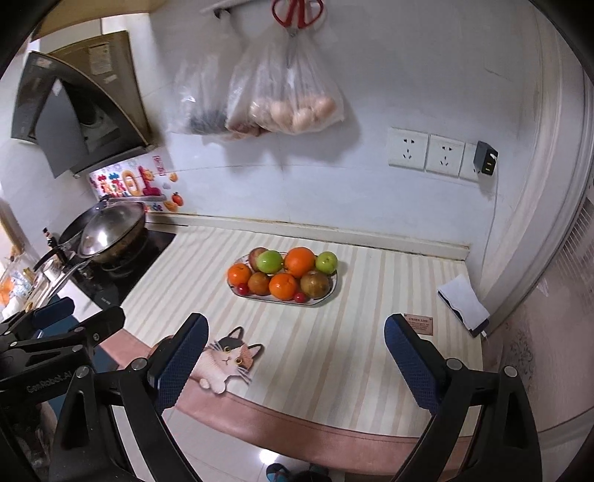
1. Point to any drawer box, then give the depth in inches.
I don't see any drawer box in this image.
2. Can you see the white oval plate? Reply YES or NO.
YES.
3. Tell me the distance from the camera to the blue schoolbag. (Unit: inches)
There isn't a blue schoolbag in this view.
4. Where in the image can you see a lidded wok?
column 108, row 233
